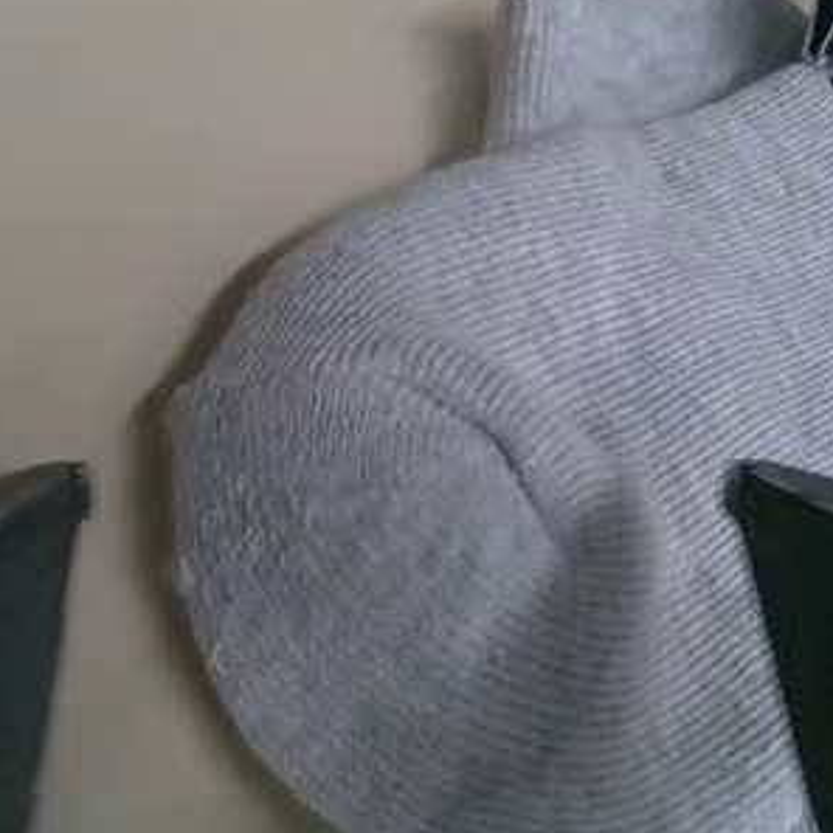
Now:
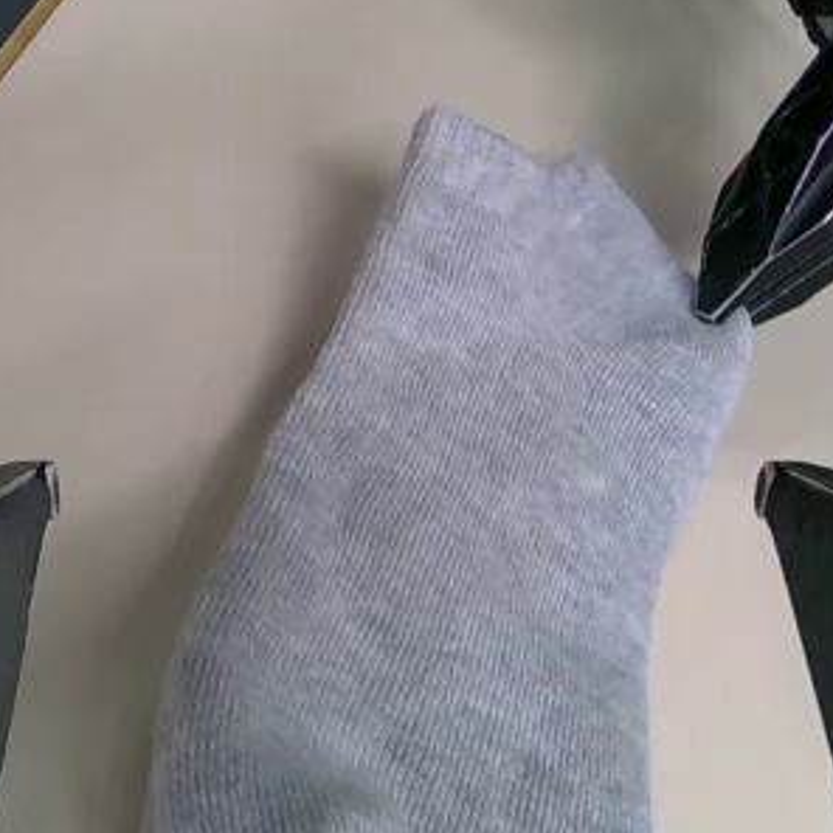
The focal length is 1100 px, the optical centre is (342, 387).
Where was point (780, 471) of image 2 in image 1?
on the gripper
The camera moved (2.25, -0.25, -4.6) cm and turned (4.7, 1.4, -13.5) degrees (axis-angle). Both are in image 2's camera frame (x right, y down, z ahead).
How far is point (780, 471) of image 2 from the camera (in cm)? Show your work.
Same point in image 1: it moves with the camera, so can't triangulate
Depth ≈ 10.3 cm
